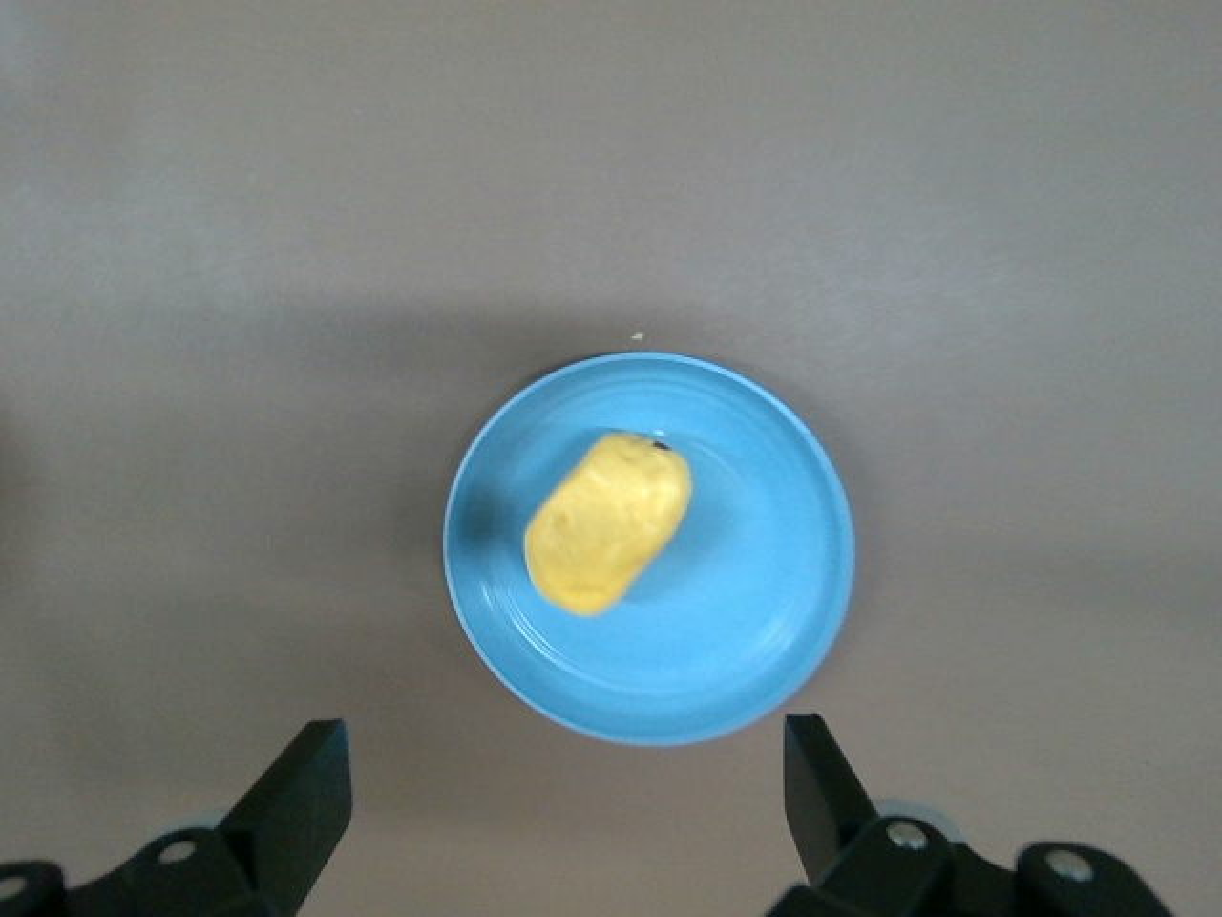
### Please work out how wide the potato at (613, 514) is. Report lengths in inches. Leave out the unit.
2.2

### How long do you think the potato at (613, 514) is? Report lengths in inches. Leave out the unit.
3.5

